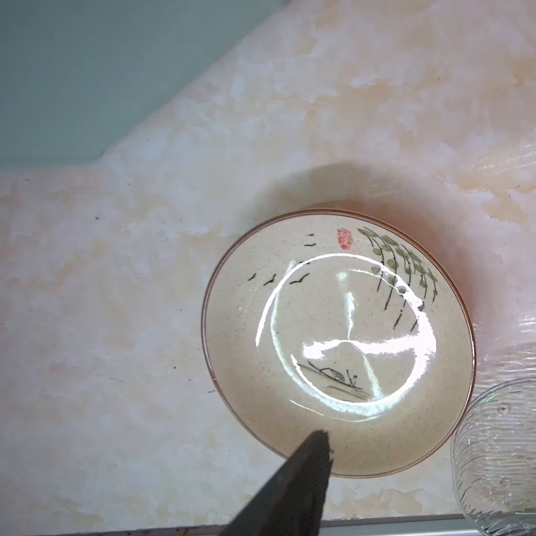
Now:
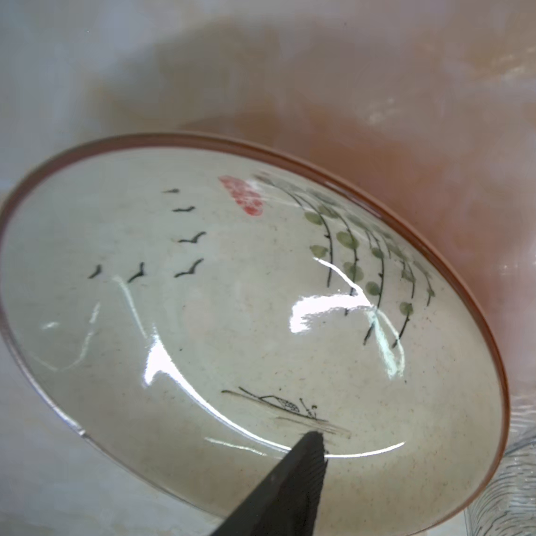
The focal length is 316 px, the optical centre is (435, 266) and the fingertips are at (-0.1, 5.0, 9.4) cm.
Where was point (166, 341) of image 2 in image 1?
[272, 326]
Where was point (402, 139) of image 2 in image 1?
[423, 215]
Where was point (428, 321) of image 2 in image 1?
[432, 312]
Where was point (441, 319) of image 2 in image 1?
[440, 310]
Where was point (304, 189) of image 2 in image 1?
[378, 235]
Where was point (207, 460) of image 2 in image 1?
[277, 416]
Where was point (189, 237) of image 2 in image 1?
[306, 260]
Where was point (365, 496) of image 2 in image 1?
[384, 445]
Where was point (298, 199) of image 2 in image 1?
[372, 241]
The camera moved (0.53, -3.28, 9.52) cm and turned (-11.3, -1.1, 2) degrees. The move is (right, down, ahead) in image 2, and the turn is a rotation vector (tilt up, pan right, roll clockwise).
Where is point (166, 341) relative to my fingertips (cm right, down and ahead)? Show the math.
In image 1: (272, 326)
Lens distortion: small
Without the rotation = (272, 326) rotated by (11.3, 1.1, -2) degrees = (284, 268)
Shift in x = 284 - 166 = 118 px
Pixels from centre = 284 - 435 = -151 px
Depth = (focal length * move right - pixels from centre * move ahead) / shift = (316 * 0.53 - (-151) * 9.52) / 118 = (167.48 - (-1437.52)) / 118 = 1605 / 118 = 13.6 cm
Right of the camera: about -11.6 cm
Down from the camera: about 3.0 cm
Offset = (right, down, depth) - fingertips = (-11.6, 3.0, 13.6) - (-0.1, 5.0, 9.4) = (-11.5, -2.0, 4.2) cm
Between the fingers? no
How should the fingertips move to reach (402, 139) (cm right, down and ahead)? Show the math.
In image 1: (423, 215)
Lens distortion: small
Without the rotation = (423, 215) rotated by (11.3, 1.1, -2) degrees = (426, 148)
Shift in x = 426 - 402 = 24 px
Pixels from centre = 426 - 435 = -9 px
Depth = (focal length * move right - pixels from centre * move ahead) / shift = (316 * 0.53 - (-9) * 9.52) / 24 = (167.48 - (-85.68)) / 24 = 253.16 / 24 = 10.5 cm
Right of the camera: about -1.1 cm
Down from the camera: about -4.0 cm
Offset = (right, down, depth) - fingertips = (-1.1, -4.0, 10.5) - (-0.1, 5.0, 9.4) = (-1.0, -9.0, 1.1) cm
Between the fingers? no
